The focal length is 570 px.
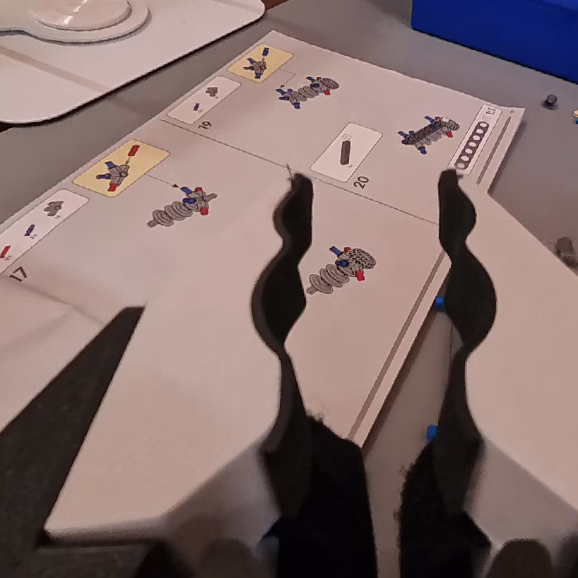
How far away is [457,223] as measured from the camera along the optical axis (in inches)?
4.60

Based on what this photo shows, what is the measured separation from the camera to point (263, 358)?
0.087m

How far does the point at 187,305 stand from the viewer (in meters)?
0.099

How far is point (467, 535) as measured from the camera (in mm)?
190

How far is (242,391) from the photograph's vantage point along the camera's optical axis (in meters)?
0.083

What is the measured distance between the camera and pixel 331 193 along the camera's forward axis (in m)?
0.300

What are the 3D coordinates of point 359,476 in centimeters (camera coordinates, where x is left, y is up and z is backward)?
(-2.6, -6.4, -20.2)

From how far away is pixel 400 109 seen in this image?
1.159 ft

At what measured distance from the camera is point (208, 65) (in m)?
0.388

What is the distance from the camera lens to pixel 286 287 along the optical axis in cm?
10.5
